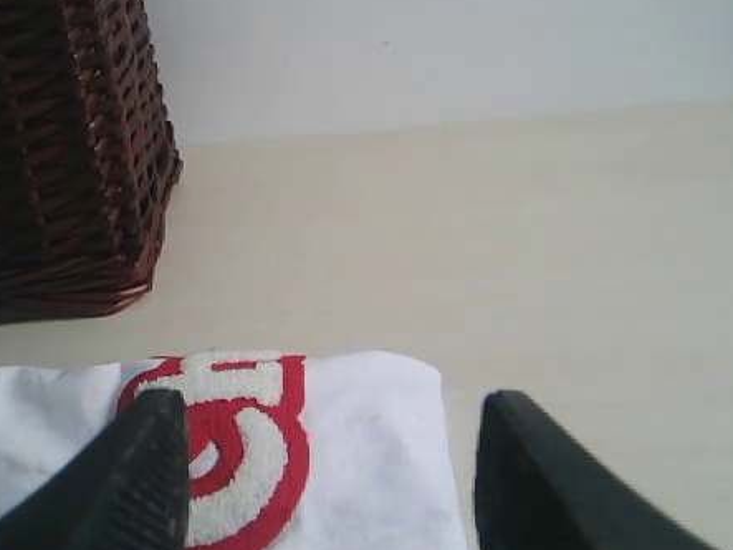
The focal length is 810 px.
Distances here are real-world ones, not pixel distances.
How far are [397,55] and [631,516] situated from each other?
608 millimetres

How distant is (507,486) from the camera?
0.347 ft

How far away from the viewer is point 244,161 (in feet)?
2.171

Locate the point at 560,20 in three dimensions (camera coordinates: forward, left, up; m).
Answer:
(0.651, -0.155, 0.204)

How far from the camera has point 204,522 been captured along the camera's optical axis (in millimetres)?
313

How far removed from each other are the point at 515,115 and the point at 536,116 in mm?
19

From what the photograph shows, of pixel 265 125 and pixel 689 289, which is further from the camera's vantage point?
pixel 265 125

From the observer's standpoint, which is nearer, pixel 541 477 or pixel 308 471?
pixel 541 477

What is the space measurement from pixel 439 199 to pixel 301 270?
0.129 metres

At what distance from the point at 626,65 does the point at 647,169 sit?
115 mm

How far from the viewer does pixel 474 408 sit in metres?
0.407

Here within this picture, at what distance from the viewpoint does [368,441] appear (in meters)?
0.350

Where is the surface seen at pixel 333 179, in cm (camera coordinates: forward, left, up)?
(62.6, 2.6, 7.4)

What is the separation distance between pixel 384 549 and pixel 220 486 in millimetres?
67

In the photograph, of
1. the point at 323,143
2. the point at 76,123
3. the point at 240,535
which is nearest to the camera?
the point at 240,535

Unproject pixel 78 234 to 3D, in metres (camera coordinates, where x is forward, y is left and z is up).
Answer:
(0.465, 0.167, 0.023)

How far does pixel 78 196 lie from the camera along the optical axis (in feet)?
1.484

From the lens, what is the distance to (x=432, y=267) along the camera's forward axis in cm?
51.6

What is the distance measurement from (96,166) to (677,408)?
324mm

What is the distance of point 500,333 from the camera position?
457 millimetres

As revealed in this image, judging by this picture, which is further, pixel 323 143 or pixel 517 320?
pixel 323 143

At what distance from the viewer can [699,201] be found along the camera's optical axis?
1.878 feet

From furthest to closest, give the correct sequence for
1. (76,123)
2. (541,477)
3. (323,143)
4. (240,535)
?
(323,143), (76,123), (240,535), (541,477)
